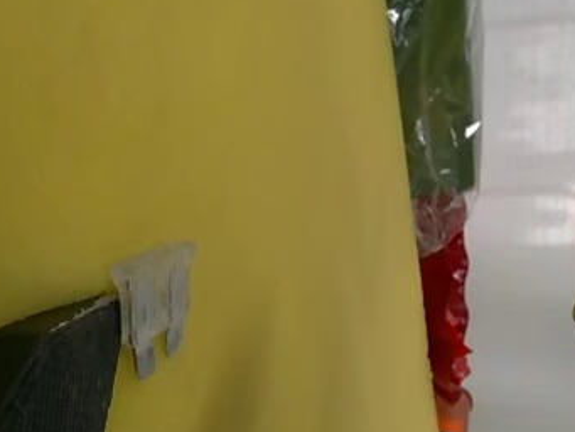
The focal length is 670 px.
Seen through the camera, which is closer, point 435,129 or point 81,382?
point 81,382

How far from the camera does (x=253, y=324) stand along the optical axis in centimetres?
16.1

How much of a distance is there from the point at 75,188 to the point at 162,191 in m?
0.024

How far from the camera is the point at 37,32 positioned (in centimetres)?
9.1

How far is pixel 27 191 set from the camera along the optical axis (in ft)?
0.286

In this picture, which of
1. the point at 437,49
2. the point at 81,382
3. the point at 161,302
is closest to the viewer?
the point at 81,382

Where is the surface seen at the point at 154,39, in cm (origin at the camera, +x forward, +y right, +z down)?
(12.3, -2.4, -3.2)

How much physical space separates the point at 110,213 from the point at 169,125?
0.091ft

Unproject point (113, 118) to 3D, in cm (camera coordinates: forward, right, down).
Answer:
(10.9, -2.8, -1.6)

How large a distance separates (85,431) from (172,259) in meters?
0.043

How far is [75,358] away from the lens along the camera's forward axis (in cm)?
7.9

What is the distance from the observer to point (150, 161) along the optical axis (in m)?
0.118

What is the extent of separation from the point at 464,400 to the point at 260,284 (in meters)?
0.662

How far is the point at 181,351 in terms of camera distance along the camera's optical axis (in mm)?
123

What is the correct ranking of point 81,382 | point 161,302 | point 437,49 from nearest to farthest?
point 81,382
point 161,302
point 437,49

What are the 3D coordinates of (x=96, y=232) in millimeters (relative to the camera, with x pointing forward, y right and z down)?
(101, -29, 2)

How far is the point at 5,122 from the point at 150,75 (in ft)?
0.136

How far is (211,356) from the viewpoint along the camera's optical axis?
136 millimetres

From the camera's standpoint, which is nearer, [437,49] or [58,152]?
[58,152]

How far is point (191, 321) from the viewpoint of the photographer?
128mm

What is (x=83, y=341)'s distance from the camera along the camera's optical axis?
8.2cm

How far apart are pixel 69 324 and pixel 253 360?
0.284ft

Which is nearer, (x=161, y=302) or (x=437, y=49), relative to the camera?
(x=161, y=302)
